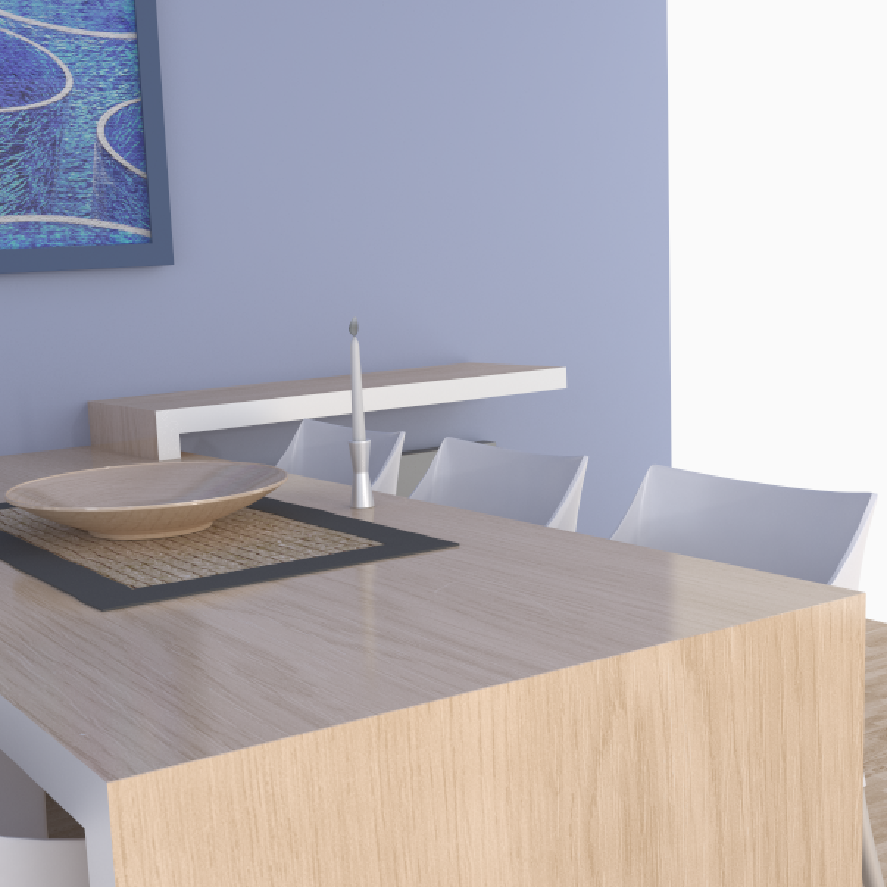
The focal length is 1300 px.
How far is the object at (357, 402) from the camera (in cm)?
237.3
